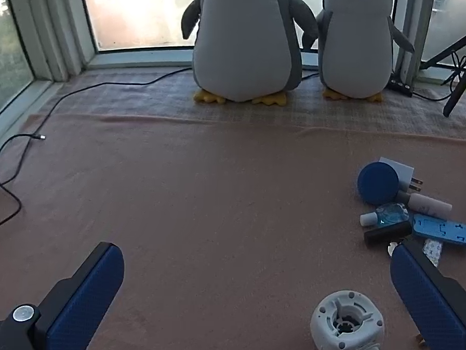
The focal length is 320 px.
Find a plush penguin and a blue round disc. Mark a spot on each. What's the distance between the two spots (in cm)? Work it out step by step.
Plush penguin: pixel (247, 55), depth ≈ 46.2 cm
Blue round disc: pixel (377, 184), depth ≈ 34.6 cm
Gap in the image plane ≈ 23.5 cm
Depth gap = 46.2 - 34.6 = 11.6 cm
Straight-line distance = sqrt(gap in the image plane^2 + depth gap^2) = sqrt(23.5^2 + 11.6^2) = 26.2 cm
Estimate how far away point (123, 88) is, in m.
0.561
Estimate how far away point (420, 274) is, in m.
0.084
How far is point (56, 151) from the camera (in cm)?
43.4
